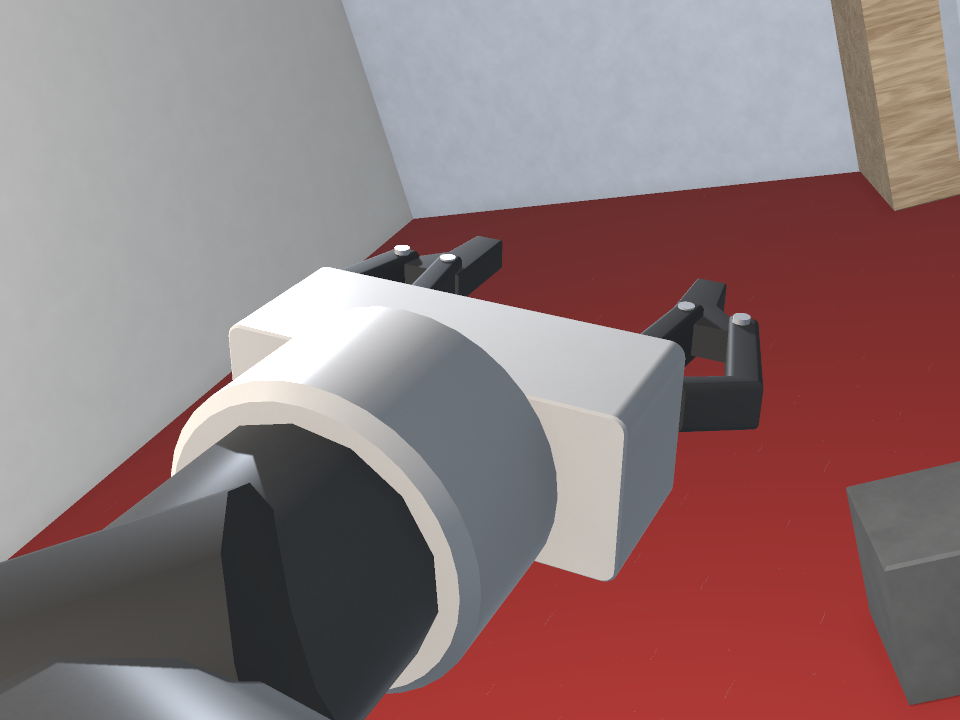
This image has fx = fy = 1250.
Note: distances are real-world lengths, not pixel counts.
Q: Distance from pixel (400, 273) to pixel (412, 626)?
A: The 3D distance between pixel (412, 626) and pixel (400, 273) comes to 15.4 centimetres.
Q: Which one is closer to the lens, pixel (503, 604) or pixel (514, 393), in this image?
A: In this photo, of pixel (503, 604) and pixel (514, 393), the one closer to the camera is pixel (514, 393).
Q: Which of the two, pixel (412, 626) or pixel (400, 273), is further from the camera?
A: In terms of distance to the camera, between pixel (412, 626) and pixel (400, 273) the larger belongs to pixel (400, 273).
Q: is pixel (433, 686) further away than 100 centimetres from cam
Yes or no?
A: yes
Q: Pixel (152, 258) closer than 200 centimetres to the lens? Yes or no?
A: no
